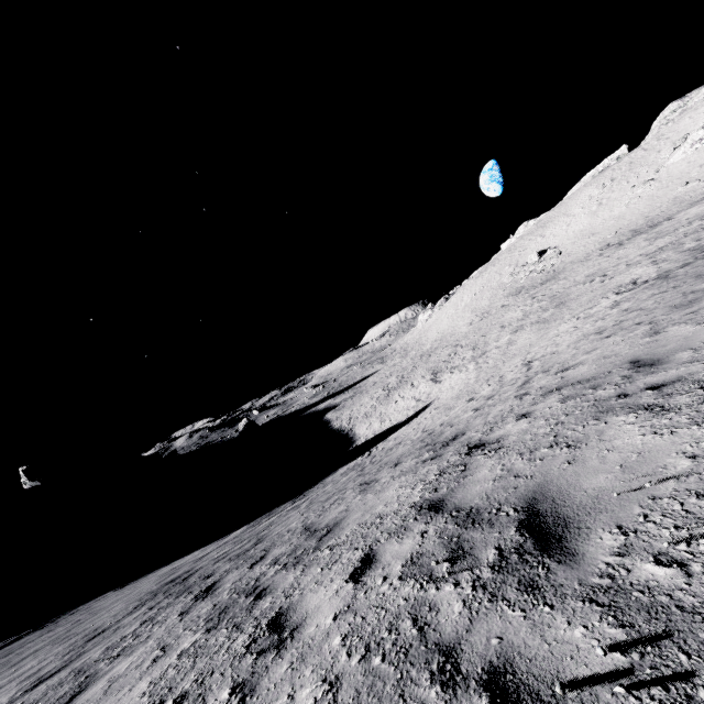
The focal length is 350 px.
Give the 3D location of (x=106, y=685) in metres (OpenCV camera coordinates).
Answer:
(-3.26, 4.43, 4.67)

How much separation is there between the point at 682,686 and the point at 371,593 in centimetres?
227

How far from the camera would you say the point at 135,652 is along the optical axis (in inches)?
210

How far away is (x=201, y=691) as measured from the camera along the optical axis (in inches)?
123

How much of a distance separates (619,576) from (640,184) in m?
59.5

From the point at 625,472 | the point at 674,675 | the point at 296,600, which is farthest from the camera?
the point at 296,600

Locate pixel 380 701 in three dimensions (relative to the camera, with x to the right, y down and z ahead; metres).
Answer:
(0.16, 2.00, 2.02)

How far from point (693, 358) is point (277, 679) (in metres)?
5.86

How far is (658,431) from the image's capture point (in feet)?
10.6

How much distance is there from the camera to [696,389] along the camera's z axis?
11.9 feet

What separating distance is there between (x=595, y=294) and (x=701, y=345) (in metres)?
20.5

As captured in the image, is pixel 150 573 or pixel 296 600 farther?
pixel 150 573

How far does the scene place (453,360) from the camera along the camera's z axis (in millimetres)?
38000

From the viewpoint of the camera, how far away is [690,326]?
6090 millimetres

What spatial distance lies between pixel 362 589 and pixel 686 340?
6015 millimetres

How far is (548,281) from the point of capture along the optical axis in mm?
42438

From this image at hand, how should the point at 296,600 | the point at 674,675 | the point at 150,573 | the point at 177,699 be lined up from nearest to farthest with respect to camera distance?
the point at 674,675 < the point at 177,699 < the point at 296,600 < the point at 150,573

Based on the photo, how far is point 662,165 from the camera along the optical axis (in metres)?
43.8

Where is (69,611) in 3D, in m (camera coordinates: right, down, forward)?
(-13.28, 12.19, 16.56)

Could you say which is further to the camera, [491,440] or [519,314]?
[519,314]

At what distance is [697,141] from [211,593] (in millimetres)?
60363

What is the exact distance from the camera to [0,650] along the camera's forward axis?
45.4 feet

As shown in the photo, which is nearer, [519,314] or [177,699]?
[177,699]
